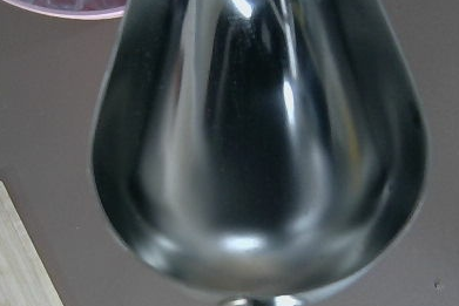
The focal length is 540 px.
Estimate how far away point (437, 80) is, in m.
0.404
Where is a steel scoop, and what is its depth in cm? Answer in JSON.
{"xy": [260, 149], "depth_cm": 10.8}
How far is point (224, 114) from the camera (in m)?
0.109
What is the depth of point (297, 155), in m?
0.109
